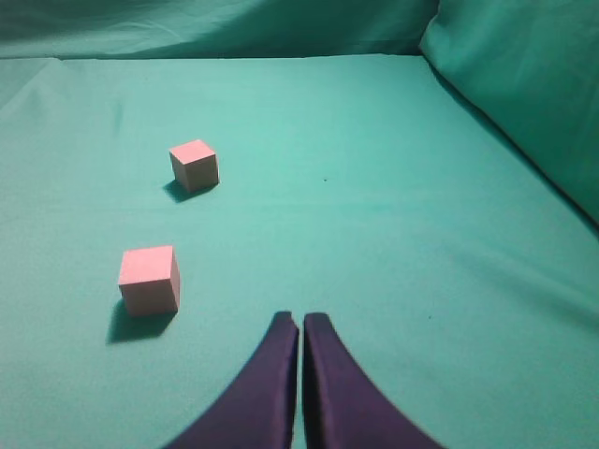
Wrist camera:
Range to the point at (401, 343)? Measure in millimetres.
266 mm
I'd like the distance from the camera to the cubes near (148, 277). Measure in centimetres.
26.4 cm
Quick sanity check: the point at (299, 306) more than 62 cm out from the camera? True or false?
false
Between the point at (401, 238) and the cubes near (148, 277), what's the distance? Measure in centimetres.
17.9 cm
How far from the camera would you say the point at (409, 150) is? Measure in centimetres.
44.1 cm
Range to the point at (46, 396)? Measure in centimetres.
24.4 cm
